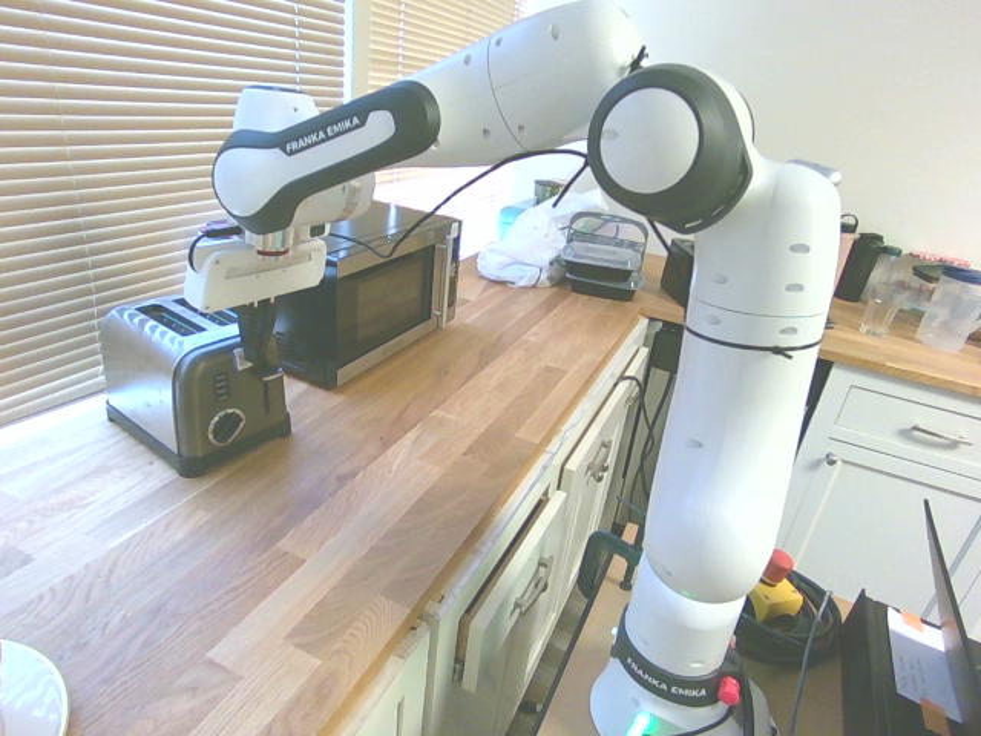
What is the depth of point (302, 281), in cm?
83.3
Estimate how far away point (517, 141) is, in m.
0.531
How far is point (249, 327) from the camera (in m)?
0.803
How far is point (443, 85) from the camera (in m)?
0.515
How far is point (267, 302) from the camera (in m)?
0.803
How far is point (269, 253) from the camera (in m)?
0.747
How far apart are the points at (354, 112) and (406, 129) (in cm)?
5.1
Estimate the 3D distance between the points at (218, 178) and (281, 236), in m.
0.146
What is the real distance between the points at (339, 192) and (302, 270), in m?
0.207
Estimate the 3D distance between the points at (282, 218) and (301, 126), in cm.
9.2
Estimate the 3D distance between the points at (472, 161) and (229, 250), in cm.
32.7
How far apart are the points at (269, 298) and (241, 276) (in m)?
0.068
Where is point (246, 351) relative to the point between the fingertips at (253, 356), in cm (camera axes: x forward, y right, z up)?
-0.8, -0.7, 0.6
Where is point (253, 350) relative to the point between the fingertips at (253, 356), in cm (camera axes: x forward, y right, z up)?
-2.0, 0.8, 0.8
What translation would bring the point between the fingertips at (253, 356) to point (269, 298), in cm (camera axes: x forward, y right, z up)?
-3.9, 3.5, 7.6
